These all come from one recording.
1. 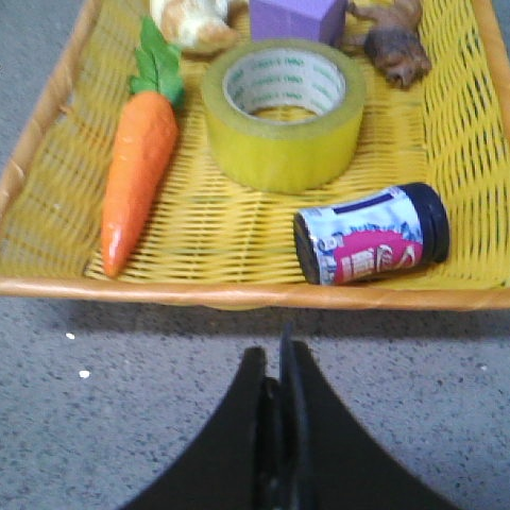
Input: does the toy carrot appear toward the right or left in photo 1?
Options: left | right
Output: left
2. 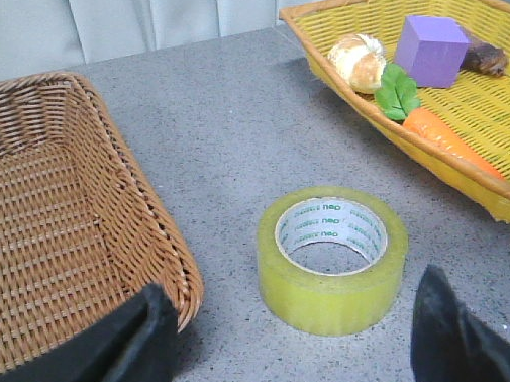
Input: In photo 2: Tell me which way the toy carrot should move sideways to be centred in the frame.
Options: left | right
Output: left
